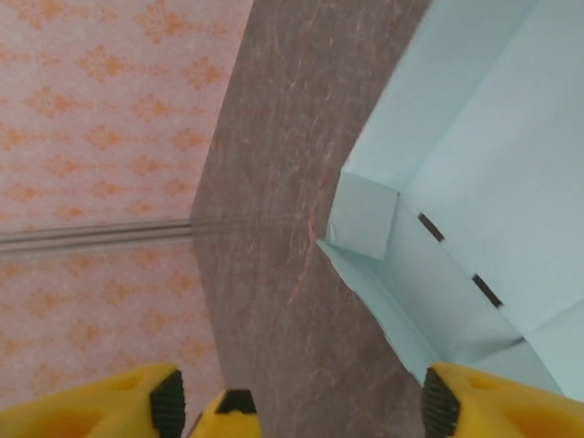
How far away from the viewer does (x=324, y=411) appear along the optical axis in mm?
406

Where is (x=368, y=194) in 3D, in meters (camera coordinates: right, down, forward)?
(0.044, -0.014, 0.242)

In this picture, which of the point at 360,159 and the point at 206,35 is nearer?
the point at 360,159

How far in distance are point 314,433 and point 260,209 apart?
25.6cm

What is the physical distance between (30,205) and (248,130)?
44.9 centimetres

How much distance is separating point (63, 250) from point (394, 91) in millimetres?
799

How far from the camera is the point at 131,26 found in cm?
47.9

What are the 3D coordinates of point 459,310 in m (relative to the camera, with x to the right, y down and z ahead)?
(0.099, 0.054, 0.244)

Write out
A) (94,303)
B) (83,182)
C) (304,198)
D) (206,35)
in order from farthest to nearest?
1. (94,303)
2. (83,182)
3. (206,35)
4. (304,198)

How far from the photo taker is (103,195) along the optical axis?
0.758 meters

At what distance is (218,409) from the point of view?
23.5cm

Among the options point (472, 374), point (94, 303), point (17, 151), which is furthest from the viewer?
point (94, 303)

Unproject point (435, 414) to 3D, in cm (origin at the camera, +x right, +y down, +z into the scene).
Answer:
(2.9, 4.0, 8.4)

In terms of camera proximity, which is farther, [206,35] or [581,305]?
[206,35]

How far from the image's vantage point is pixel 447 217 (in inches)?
9.70

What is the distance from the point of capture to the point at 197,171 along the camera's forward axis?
768 mm

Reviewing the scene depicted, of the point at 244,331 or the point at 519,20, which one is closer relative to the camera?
the point at 519,20

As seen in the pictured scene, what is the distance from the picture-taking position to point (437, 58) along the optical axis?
0.641 feet

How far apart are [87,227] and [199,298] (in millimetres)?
262

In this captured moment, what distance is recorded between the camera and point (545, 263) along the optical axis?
0.194 metres

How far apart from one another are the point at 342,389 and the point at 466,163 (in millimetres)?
236

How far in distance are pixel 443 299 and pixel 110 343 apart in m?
0.691

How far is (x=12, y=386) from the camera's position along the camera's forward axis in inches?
27.05
